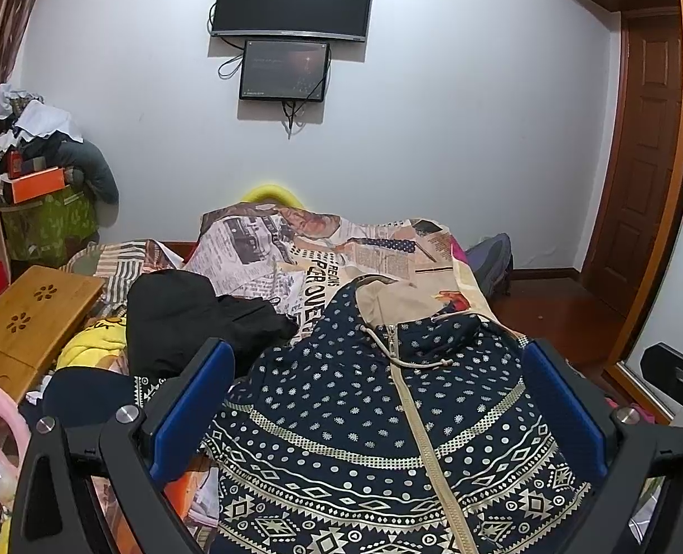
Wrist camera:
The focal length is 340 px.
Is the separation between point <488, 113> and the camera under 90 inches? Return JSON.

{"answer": true}

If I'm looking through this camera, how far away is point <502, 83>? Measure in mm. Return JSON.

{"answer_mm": 1490}

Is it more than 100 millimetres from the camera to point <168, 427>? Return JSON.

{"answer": false}

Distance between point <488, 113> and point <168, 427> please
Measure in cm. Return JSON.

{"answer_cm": 193.3}

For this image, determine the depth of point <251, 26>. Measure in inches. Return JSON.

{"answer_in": 47.1}

